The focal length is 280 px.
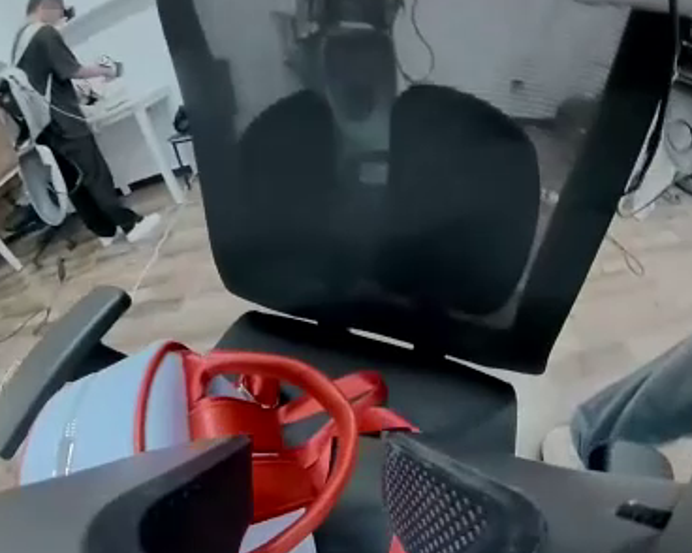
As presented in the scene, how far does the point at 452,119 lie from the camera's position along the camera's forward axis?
0.732 ft

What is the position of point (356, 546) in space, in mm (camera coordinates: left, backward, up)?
(-17, -252, -315)

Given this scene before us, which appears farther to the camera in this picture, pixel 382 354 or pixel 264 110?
pixel 382 354

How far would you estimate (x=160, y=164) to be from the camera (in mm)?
1638

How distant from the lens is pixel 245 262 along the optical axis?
382 millimetres

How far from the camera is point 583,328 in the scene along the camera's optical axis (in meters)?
0.990

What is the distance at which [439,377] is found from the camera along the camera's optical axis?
395mm

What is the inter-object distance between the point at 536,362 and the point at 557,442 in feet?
2.353

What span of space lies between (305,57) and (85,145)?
175.7 centimetres

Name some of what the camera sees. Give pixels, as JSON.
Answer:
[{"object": "bag", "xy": [94, 426]}]

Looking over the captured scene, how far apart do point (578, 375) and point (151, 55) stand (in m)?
3.062

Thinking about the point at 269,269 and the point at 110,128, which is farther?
the point at 110,128

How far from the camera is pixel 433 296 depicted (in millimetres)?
320

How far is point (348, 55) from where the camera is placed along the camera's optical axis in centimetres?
22.0

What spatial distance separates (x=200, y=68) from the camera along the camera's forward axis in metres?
0.259

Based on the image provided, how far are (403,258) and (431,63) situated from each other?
0.189 meters

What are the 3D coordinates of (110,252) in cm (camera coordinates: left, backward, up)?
(156.3, -154.2, 17.9)

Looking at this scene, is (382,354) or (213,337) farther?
(213,337)
